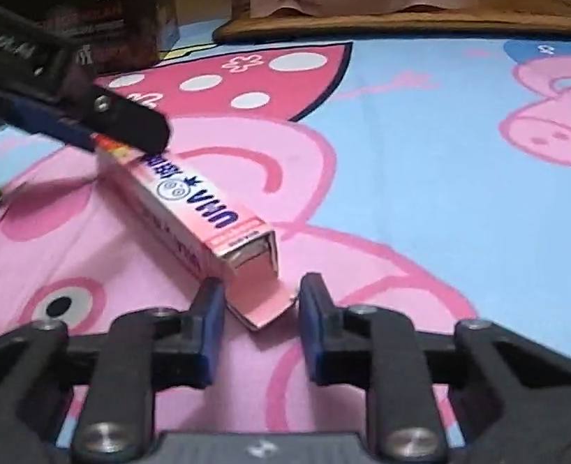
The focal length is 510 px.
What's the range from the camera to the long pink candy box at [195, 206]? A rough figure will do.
15cm
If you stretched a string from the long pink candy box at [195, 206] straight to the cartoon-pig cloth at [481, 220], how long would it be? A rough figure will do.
10cm
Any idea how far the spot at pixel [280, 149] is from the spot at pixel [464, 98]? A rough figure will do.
11cm
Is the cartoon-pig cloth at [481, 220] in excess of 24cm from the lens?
no
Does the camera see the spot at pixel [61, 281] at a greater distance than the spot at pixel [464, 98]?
no
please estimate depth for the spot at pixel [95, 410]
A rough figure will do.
6cm
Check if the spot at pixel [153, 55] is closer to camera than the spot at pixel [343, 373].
no
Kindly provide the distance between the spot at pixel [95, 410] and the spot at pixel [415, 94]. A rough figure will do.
26cm
